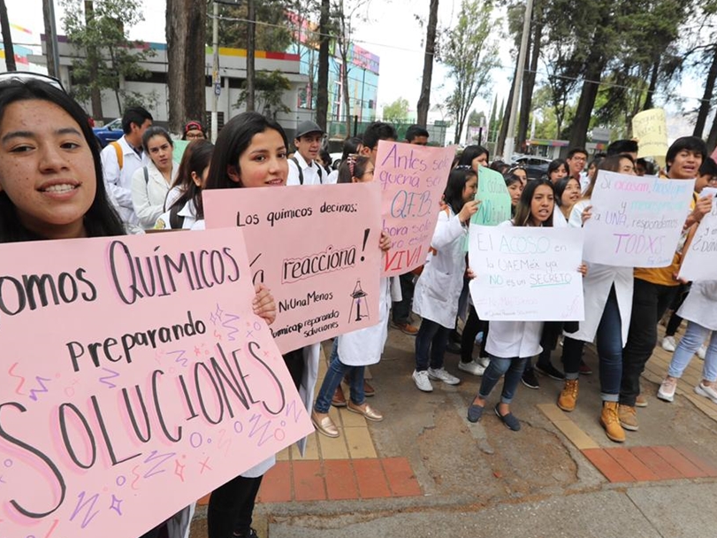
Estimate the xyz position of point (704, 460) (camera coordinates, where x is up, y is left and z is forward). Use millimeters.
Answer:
(-1313, -2360, 3224)

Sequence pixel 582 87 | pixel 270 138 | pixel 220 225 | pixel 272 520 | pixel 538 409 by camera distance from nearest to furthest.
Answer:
1. pixel 220 225
2. pixel 270 138
3. pixel 272 520
4. pixel 538 409
5. pixel 582 87

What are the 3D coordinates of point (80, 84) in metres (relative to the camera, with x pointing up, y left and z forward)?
(10.77, 16.33, 28.51)

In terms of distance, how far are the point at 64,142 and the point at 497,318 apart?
8.69ft

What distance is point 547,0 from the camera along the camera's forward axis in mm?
20488

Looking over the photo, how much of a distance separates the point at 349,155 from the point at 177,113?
4536 mm

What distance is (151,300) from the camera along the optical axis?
1201 mm

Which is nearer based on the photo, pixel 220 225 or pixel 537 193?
pixel 220 225

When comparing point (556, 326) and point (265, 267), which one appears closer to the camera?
point (265, 267)

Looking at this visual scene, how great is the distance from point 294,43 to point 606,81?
1755 centimetres

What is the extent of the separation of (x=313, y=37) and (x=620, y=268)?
2659 centimetres

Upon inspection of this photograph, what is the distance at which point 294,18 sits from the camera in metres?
25.5

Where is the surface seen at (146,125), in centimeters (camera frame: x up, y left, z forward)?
(152, 226, 515)

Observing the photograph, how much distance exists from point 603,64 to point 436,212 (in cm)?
2261

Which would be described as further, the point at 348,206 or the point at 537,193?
the point at 537,193

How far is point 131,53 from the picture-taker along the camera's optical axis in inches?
1196

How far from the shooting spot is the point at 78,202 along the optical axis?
3.67 ft

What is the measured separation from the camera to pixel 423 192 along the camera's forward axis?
2.91 meters

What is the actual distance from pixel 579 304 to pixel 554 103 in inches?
1232

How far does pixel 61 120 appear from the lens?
1.12m

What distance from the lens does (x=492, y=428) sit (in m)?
3.39

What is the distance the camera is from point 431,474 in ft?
9.24

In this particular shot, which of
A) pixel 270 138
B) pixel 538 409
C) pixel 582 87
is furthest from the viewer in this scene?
pixel 582 87
